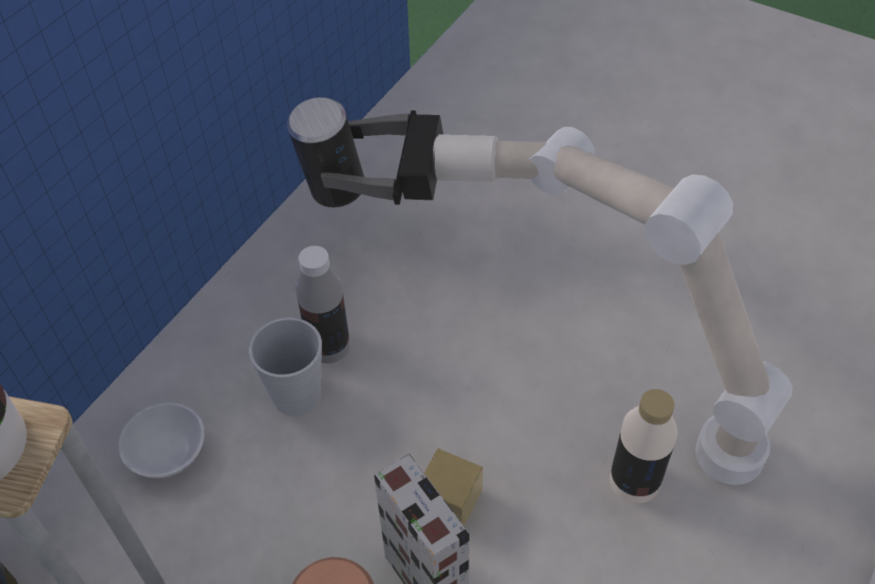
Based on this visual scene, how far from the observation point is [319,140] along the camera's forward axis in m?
1.072

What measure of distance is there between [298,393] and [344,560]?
0.223 meters

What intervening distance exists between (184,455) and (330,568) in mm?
263

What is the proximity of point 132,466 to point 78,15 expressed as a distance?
0.556m

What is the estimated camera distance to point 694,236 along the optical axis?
806mm

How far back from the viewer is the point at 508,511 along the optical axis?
0.991 meters

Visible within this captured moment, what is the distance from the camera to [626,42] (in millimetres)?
1446

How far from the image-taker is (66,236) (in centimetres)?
133.6

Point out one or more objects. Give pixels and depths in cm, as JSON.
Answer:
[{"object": "bowl", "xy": [161, 440], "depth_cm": 104.3}, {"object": "can", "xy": [324, 148], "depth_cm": 108.2}]

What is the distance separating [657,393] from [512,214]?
0.400 m

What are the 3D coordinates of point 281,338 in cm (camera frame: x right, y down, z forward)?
(-16.4, 4.9, 104.6)

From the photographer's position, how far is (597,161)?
98.8 centimetres

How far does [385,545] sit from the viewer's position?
93.6cm

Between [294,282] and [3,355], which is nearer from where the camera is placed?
[294,282]

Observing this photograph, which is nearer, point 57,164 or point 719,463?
point 719,463

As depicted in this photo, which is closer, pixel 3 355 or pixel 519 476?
pixel 519 476

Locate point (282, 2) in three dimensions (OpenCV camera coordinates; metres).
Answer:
(-0.241, -0.448, 1.547)

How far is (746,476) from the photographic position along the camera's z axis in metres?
0.989
